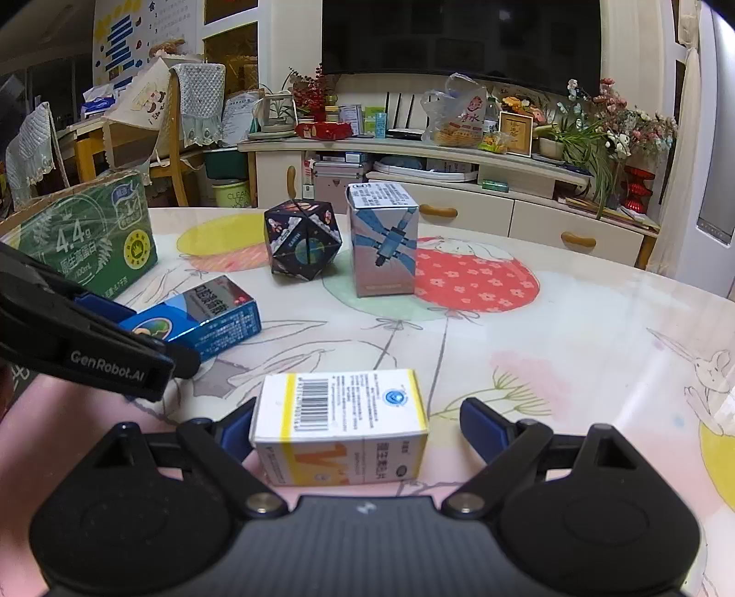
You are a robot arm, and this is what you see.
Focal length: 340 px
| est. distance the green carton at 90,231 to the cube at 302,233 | 175 millimeters |
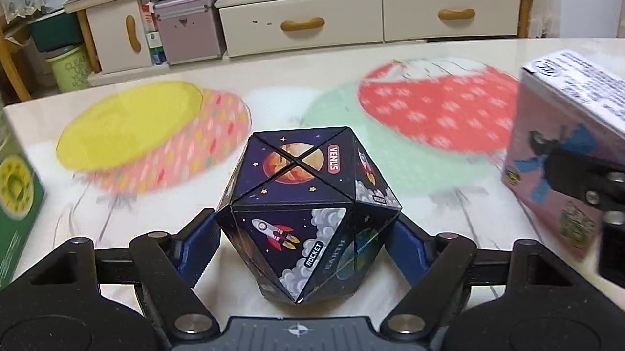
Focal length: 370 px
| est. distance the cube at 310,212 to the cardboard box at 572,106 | 116 millimeters |
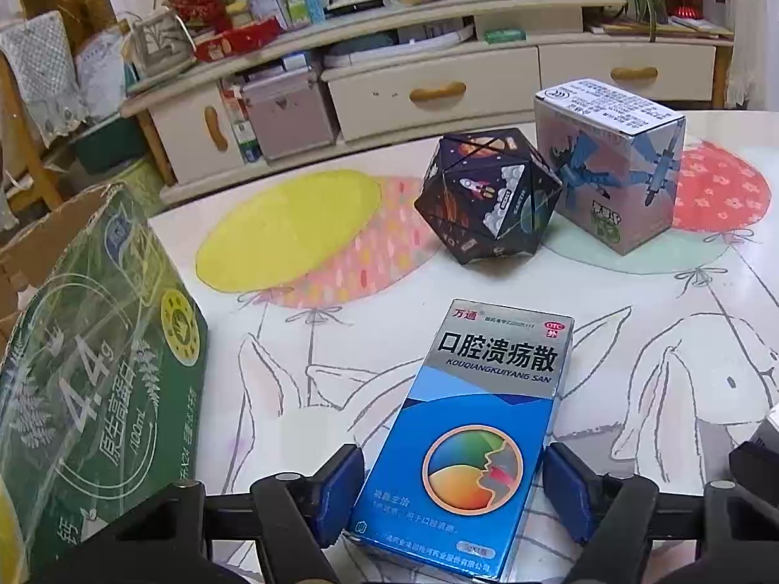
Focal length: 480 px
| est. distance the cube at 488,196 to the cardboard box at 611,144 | 53 millimeters |
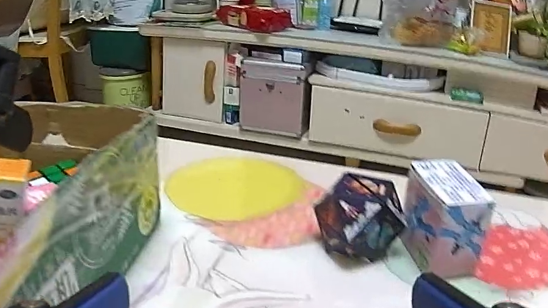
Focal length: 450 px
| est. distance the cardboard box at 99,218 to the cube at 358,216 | 166 millimeters |
